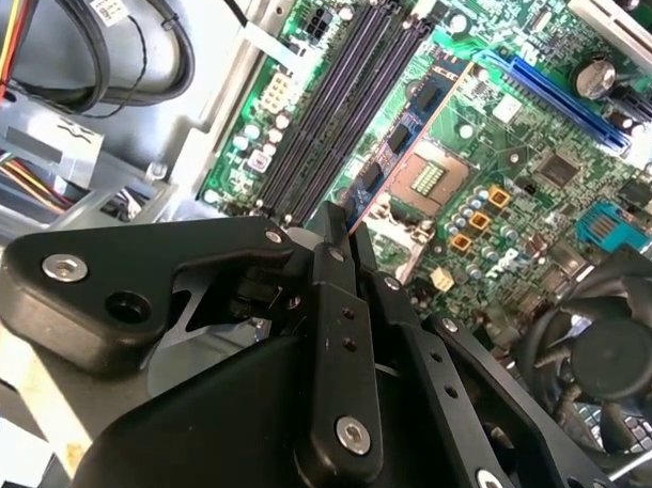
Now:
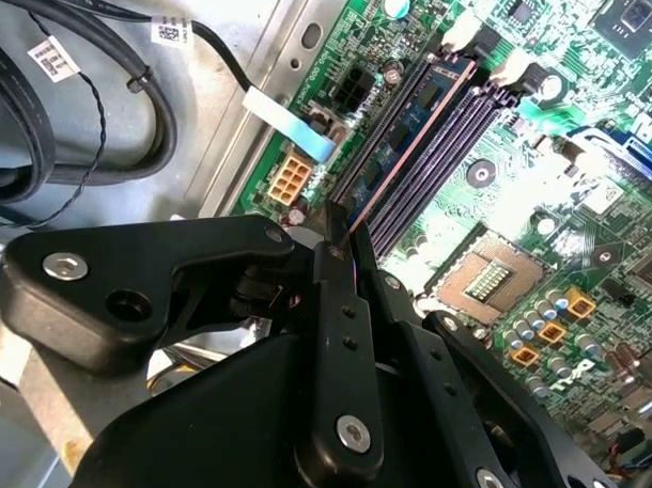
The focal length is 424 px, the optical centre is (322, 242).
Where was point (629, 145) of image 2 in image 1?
[515, 64]
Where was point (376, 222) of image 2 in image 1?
[340, 129]
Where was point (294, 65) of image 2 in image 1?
[279, 12]
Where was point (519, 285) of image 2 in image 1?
[452, 182]
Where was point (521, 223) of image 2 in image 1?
[448, 131]
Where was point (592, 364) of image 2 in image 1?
[516, 253]
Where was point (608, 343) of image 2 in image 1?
[526, 233]
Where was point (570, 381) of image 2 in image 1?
[501, 269]
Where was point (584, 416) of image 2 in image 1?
[515, 302]
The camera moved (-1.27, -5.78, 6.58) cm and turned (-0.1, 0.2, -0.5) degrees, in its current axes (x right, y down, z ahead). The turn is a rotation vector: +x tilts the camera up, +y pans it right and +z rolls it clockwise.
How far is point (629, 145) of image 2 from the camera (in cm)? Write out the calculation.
In image 1: (515, 64)
Lens distortion: small
Corrected for the turn = (515, 64) rotated by (0.1, -0.2, 0.5) degrees = (515, 65)
Disparity in x = 515 - 629 = -114 px
Pixels from centre = 515 - 322 = 193 px
Depth = (focal length * move right - pixels from centre * move ahead) / disparity = (424 * (-1.27) - 193 * 6.58) / (-114) = (-538.48 - 1269.94) / (-114) = -1808.42 / (-114) = 15.9 cm
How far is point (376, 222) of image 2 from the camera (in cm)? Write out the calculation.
In image 1: (340, 129)
Lens distortion: small
Corrected for the turn = (340, 129) rotated by (0.1, -0.2, 0.5) degrees = (340, 128)
Disparity in y = 128 - 222 = -94 px
Pixels from centre = 128 - 242 = -114 px
Depth = (focal length * move down - pixels from centre * move ahead) / disparity = (424 * (-5.78) - (-114) * 6.58) / (-94) = (-2450.72 - (-750.12)) / (-94) = -1700.6 / (-94) = 18.1 cm
